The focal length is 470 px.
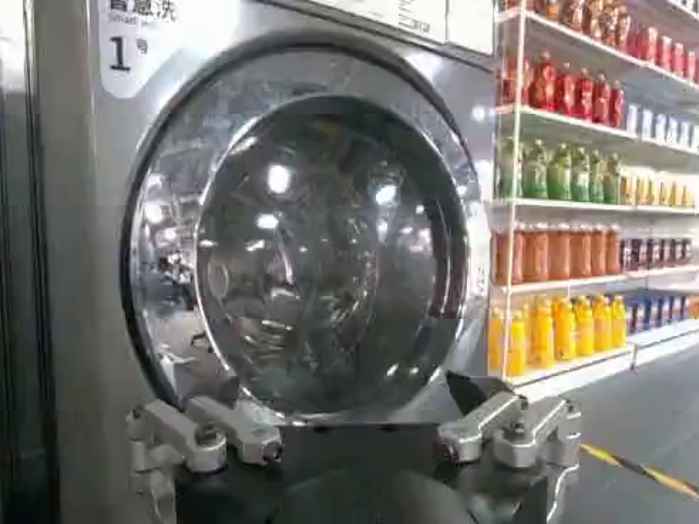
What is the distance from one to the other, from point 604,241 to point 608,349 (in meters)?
0.525

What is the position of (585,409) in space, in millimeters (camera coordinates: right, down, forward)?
(913, 571, 1854)

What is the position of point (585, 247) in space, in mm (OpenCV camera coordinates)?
(1065, -67, 2182)

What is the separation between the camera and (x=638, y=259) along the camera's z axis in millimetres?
2595

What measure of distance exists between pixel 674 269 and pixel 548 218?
136.6 centimetres

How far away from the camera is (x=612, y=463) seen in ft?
4.589

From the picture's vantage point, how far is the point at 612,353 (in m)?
2.329

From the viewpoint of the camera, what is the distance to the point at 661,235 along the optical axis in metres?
2.881

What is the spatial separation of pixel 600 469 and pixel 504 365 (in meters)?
0.534

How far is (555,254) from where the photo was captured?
204.0cm

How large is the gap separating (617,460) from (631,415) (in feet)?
1.464

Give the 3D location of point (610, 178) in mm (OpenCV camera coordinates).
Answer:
(1140, -364, 2124)

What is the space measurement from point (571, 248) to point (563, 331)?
36.4 cm

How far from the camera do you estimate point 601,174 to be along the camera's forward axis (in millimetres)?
2090

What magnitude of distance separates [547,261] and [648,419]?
674mm

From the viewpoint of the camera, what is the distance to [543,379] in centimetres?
199.7

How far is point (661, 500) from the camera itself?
1.190 meters

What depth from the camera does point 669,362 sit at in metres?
2.510
